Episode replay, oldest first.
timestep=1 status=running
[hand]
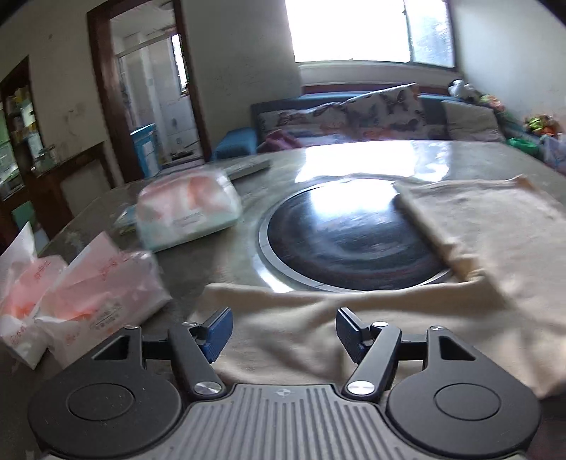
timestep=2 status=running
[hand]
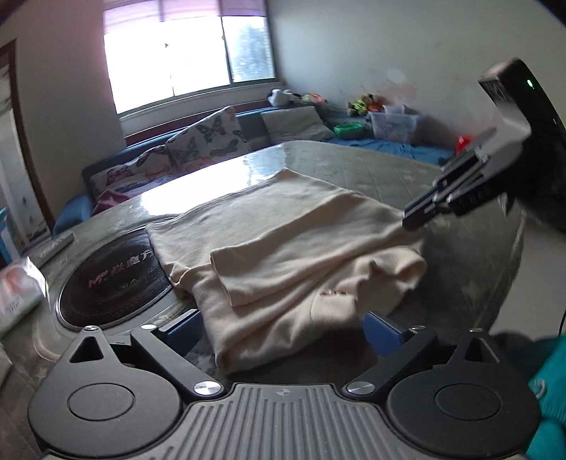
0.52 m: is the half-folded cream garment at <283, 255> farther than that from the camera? nope
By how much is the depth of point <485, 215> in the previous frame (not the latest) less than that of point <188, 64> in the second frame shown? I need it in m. 1.94
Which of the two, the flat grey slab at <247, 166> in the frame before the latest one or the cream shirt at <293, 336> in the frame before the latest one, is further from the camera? flat grey slab
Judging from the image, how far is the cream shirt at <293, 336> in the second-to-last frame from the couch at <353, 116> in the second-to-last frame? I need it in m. 1.79
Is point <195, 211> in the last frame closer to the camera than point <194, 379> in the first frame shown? nope
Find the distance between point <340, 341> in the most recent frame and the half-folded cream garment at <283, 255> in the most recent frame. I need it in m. 0.11
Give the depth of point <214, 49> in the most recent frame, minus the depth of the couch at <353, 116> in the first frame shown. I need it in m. 0.67
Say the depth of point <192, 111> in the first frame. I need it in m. 1.71
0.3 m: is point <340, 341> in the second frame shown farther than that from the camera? nope
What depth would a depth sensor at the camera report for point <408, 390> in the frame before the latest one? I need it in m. 0.05
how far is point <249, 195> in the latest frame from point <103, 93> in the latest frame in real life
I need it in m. 1.89
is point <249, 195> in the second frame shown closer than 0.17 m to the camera nope
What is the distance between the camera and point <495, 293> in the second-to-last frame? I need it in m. 0.16
